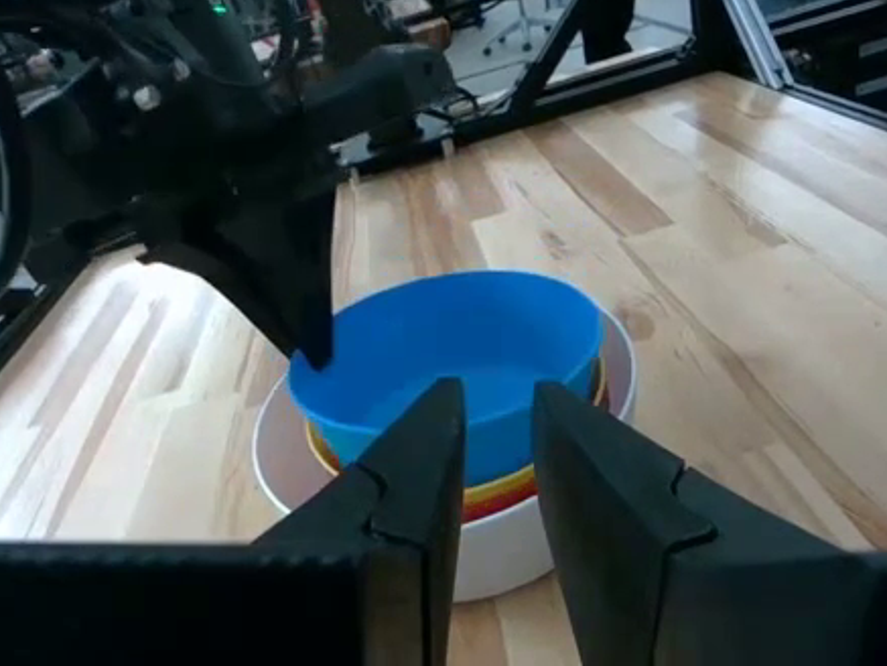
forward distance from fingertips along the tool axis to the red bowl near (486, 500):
8.0 cm
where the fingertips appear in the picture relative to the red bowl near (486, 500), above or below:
above
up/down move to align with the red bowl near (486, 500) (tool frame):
7.4 cm down
